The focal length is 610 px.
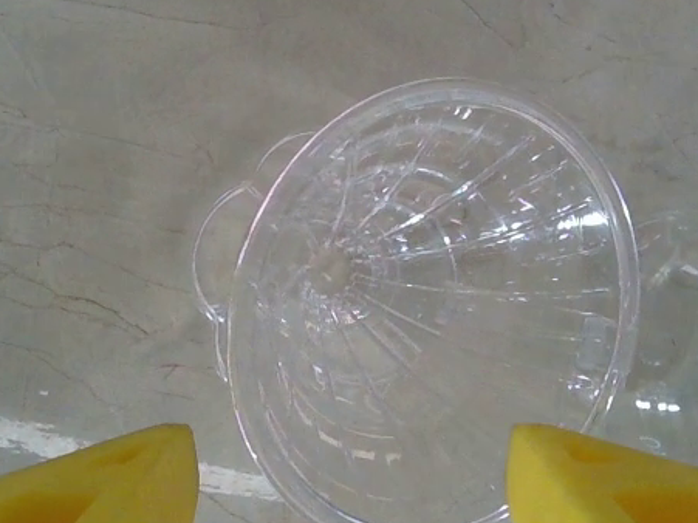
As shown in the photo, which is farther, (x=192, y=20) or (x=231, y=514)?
(x=231, y=514)

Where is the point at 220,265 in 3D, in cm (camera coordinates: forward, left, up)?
(19.4, 4.1, -0.1)

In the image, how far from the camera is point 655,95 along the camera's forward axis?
26.3 cm

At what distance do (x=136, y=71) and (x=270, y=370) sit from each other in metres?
0.103

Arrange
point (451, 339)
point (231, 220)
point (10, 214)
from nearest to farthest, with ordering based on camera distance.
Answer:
point (10, 214) < point (231, 220) < point (451, 339)

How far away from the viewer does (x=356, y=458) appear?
8.69 inches

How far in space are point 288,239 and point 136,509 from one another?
135 mm

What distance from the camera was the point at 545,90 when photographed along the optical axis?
238 millimetres

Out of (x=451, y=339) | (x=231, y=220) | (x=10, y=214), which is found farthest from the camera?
(x=451, y=339)

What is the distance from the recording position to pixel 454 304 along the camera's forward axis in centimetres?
22.9

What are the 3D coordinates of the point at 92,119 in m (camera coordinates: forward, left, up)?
(0.174, 0.075, 0.041)

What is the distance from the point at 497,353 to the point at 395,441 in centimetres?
5.1

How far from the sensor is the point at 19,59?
0.165 meters

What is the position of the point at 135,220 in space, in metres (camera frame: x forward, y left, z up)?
(0.182, 0.064, 0.012)

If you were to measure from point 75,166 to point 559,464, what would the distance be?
153 mm

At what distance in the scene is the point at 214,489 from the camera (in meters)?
0.203

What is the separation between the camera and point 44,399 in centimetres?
17.9

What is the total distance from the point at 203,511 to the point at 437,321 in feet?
0.339

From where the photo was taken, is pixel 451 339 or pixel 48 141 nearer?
pixel 48 141

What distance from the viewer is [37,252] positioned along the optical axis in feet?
0.567

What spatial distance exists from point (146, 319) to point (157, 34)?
0.086 m

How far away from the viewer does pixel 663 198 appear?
27.1 cm
